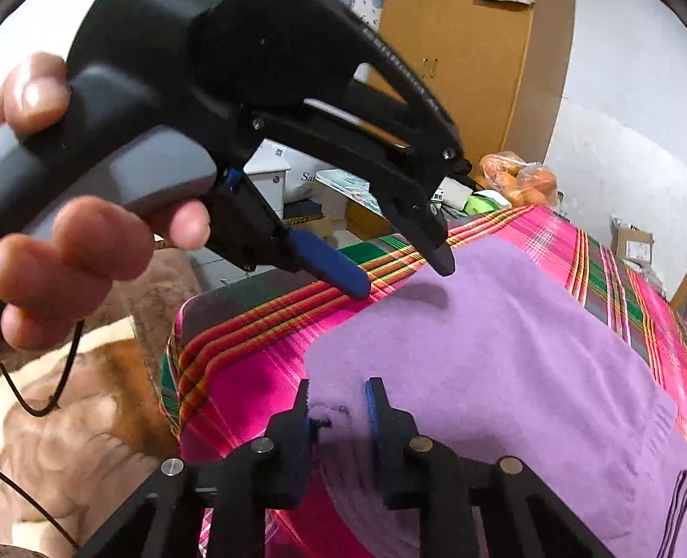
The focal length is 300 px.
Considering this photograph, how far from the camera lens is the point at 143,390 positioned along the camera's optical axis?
350mm

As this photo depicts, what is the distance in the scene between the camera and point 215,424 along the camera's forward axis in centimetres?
11.9

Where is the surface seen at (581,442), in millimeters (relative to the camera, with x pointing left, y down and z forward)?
(-130, 83, 103)

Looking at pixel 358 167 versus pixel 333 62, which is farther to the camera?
pixel 358 167

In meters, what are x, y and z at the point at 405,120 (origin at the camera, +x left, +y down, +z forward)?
(-0.019, -0.051, 0.084)

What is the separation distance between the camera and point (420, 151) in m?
0.092

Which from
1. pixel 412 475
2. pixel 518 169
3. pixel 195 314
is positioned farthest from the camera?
pixel 518 169

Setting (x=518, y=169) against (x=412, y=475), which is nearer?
(x=412, y=475)

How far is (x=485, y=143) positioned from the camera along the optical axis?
952mm

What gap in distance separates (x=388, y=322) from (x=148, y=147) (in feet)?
0.443

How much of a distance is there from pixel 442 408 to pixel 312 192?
51.06 inches

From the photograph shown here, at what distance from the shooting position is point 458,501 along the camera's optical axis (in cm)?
5.0

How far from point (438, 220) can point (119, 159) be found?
11.5 cm

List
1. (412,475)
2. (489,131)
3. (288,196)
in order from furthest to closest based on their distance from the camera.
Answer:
(288,196), (489,131), (412,475)

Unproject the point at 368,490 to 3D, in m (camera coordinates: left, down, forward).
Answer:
(-0.009, 0.078, 0.090)

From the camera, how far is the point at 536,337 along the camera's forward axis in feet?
0.507

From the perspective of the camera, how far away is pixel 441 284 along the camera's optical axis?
0.183 m

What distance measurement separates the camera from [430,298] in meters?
0.173

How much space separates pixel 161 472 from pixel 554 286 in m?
0.243

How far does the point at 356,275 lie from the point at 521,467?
13.2cm

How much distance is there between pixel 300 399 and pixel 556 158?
1667 millimetres

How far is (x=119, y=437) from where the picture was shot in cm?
27.8

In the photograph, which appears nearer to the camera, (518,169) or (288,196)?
(518,169)
